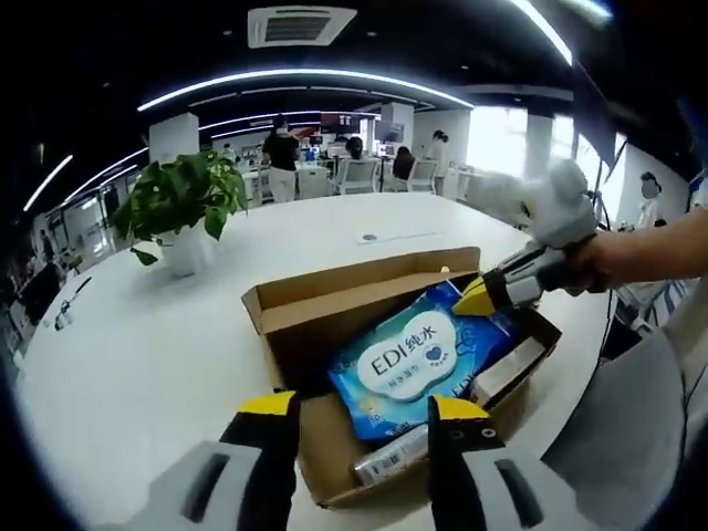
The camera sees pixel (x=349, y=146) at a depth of 7.3 feet.
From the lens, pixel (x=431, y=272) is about 1.3 feet away.
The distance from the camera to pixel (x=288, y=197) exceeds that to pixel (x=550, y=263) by 8.1 feet.
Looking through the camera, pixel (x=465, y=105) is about 12.3 feet away.
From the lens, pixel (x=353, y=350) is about 0.8 feet away.
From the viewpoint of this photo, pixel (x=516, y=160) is 11.1 feet away.
